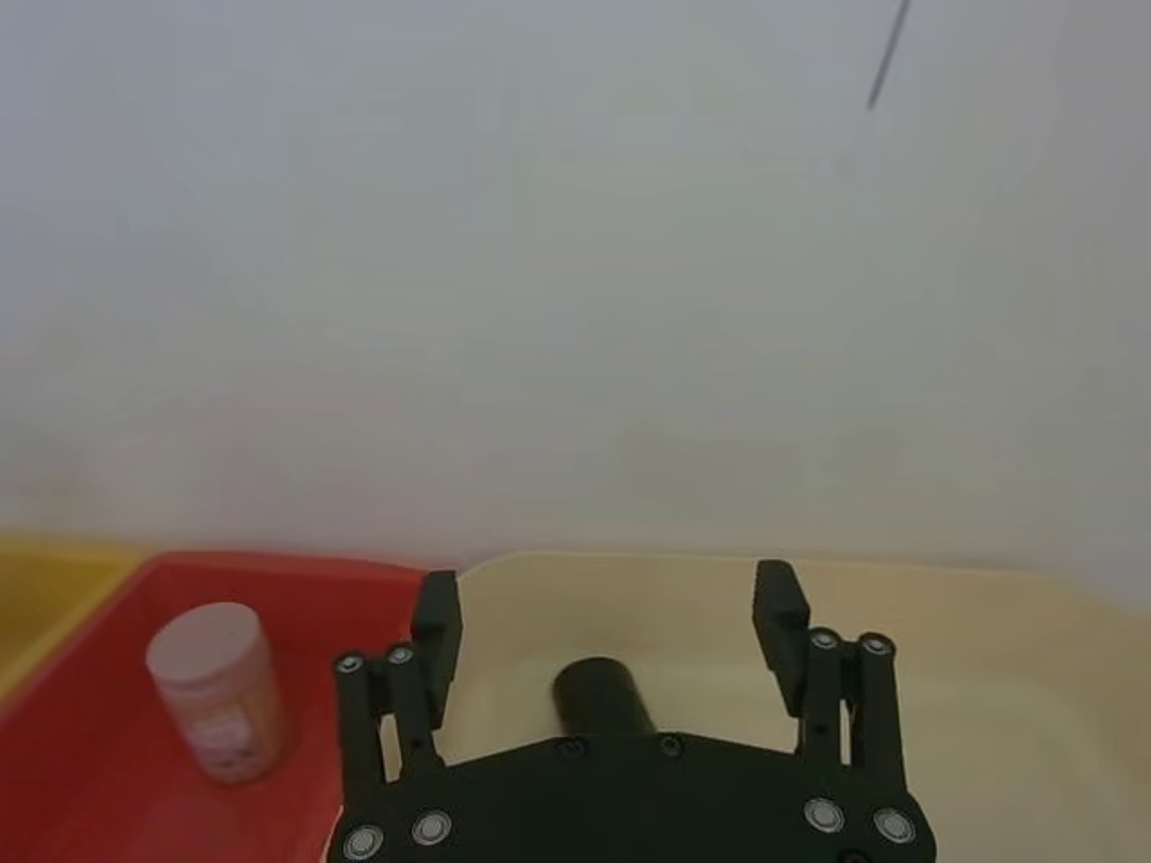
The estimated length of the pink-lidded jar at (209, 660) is 9.2 cm.
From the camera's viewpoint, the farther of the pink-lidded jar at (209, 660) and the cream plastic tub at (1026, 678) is the cream plastic tub.
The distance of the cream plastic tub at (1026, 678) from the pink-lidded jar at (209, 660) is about 43.2 cm.
